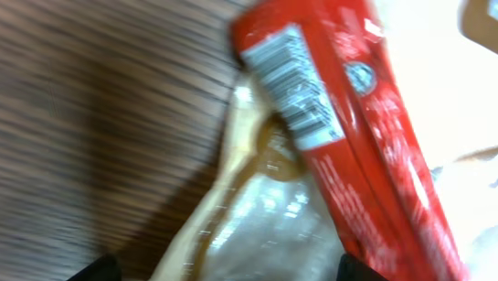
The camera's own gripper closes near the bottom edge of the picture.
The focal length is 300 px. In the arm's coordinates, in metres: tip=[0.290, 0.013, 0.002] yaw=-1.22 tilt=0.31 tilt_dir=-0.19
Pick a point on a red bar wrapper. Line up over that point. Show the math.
Red bar wrapper: at (310, 41)
Going straight down, the gripper lands at: (217, 256)
Error right in the image ≈ 0.024 m
Error up in the image ≈ 0.070 m
Image right, in the arm's axes = (cos(yaw), sin(yaw)) = (cos(-1.22), sin(-1.22)) = (0.344, -0.939)
Image up, in the arm's axes = (-sin(yaw), cos(yaw)) = (0.939, 0.344)
Move = error right * image right + error up * image up = 0.024 * (0.344, -0.939) + 0.070 * (0.939, 0.344) = (0.074, 0.002) m
Target = tip + move = (0.290, 0.013) + (0.074, 0.002) = (0.364, 0.015) m
Distance to move = sqrt(0.074^2 + 0.002^2) = 0.074 m
Lined up before moving (within 0.02 m)? 0.074 >= 0.02, so no
